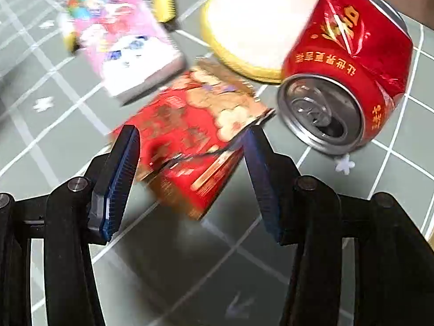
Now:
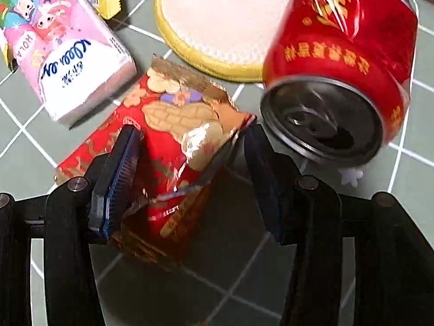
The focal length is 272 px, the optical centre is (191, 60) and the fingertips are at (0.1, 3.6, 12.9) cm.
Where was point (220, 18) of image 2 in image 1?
[253, 31]
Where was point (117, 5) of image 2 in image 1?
[170, 12]
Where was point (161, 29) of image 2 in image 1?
[205, 35]
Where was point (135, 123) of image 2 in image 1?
[180, 103]
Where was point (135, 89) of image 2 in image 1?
[182, 78]
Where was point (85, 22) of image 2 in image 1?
[145, 22]
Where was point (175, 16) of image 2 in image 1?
[217, 26]
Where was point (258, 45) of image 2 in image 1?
[281, 54]
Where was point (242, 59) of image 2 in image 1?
[268, 64]
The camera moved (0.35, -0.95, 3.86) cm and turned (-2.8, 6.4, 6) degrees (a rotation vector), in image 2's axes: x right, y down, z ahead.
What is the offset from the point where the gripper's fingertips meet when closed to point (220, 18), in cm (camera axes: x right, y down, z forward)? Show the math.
Match in image 1: (253, 31)
Lens distortion: small
With the camera's turn undone = (253, 31) rotated by (2.8, -6.4, -6) degrees = (218, 13)
Disparity in y = 13 − 18 = -5 px, too small to triangulate
Depth by eye ≈ 15.1 cm
Right of the camera = (x − centre x) × depth ÷ focal length = (220 − 191) × 15.1 ÷ 272 = 1.6 cm
Down from the camera = (y − centre y) × depth ÷ focal length = (18 − 60) × 15.1 ÷ 272 = -2.3 cm
From the fingertips = (right, down, depth) − fingertips = (1.6, -2.3, 15.1) − (0.1, 3.6, 12.9) = (1.5, -5.9, 2.2) cm
Between the fingers? no
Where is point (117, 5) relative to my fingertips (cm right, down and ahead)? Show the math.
Match in image 1: (170, 12)
Lens distortion: too large to triangulate
Depth by eye ≈ 17.5 cm
Right of the camera ≈ -4.9 cm
Down from the camera ≈ -3.6 cm
From the fingertips = (right, down, depth) − fingertips = (-4.9, -3.6, 17.5) − (0.1, 3.6, 12.9) = (-5.0, -7.2, 4.6) cm
Between the fingers? no
